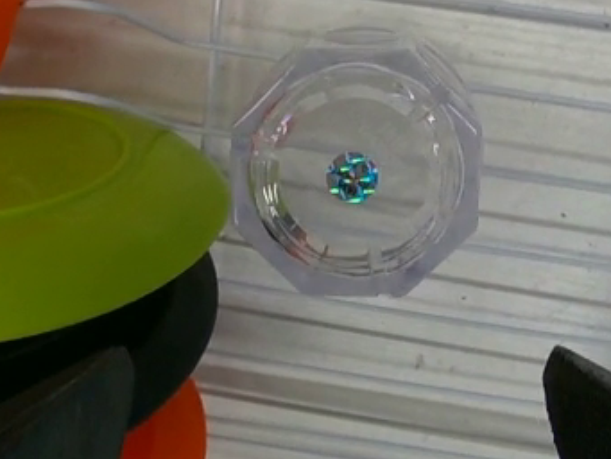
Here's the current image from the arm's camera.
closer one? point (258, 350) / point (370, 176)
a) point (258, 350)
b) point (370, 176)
b

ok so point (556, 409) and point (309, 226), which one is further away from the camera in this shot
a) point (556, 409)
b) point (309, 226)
b

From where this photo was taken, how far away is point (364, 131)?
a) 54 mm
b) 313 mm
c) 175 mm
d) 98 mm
c

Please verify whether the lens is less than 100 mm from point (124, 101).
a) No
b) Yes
a

